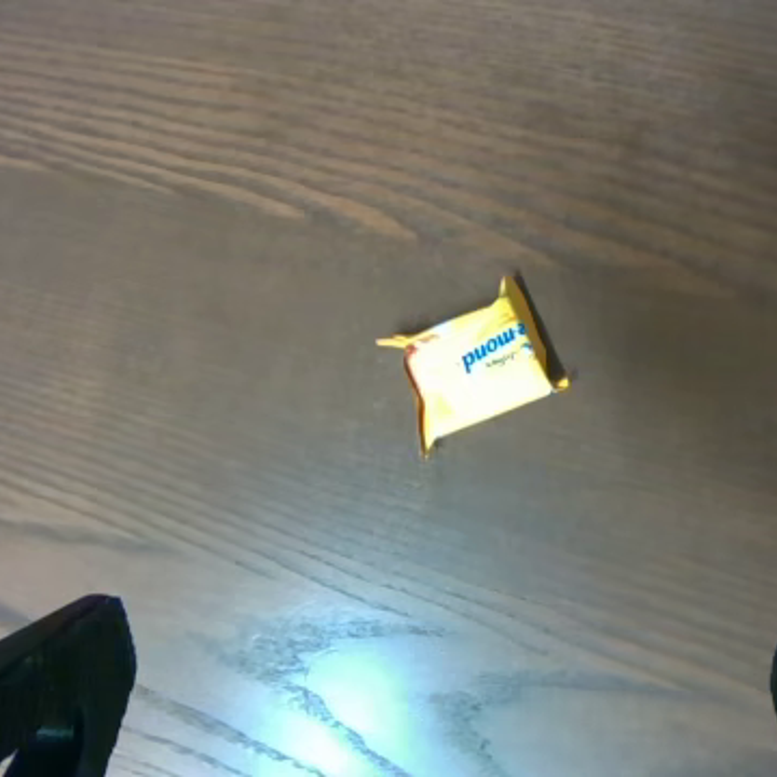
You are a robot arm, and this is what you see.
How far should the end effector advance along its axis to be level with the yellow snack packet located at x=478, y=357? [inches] about 8.6 inches
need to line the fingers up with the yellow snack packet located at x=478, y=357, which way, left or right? right
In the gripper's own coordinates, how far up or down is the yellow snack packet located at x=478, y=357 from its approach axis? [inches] down: 2.1 inches
